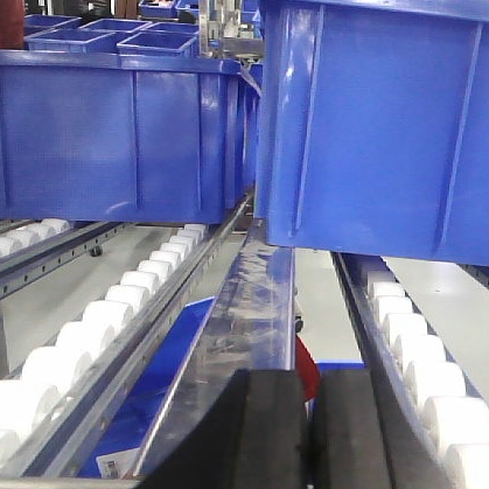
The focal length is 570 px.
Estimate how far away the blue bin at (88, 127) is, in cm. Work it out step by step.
True size ≈ 16.8 cm
Edge pixels: (86, 220), (90, 54)
Size in the image = √((90 - 86)² + (220 - 54)²) = 166 px
Distance = focal length × true size / size in the image = 570 × 16.8 / 166 = 57.7 cm
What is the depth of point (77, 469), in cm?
24.4
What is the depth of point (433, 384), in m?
0.269
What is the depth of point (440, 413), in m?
0.243
